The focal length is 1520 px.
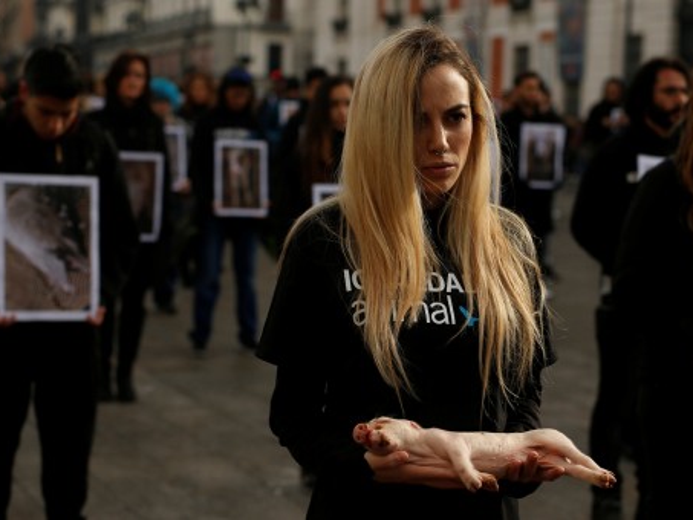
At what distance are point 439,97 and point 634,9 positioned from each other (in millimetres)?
38623

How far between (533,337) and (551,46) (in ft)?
143

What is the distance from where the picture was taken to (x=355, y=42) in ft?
193

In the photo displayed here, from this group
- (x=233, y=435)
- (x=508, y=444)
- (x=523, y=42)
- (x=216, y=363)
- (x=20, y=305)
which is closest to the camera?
(x=508, y=444)

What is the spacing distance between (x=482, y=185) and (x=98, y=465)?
181 inches

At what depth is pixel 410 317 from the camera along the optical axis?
2730 millimetres

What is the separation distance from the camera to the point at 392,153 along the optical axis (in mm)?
2685

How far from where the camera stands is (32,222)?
533cm

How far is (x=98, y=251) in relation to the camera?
549 centimetres

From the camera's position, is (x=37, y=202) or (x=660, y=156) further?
(x=660, y=156)

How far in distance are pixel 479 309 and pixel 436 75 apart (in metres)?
0.43

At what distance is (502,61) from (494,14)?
1713mm

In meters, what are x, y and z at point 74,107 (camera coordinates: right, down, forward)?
(-0.95, -0.53, 5.29)

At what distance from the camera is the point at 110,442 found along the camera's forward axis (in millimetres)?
7610

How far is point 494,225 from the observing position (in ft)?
9.46

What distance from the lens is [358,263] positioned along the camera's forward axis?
2.77 metres

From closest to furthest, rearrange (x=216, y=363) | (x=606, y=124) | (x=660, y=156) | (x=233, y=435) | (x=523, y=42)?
(x=660, y=156), (x=233, y=435), (x=216, y=363), (x=606, y=124), (x=523, y=42)

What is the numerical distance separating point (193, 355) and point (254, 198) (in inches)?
46.4

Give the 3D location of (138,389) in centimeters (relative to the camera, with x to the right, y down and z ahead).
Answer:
(-125, 78, 918)

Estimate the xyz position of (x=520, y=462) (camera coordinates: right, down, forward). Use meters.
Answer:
(0.30, 0.34, 2.58)

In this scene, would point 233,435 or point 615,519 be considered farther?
point 233,435

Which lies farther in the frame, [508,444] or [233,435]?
[233,435]

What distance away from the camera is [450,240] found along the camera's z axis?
283 cm
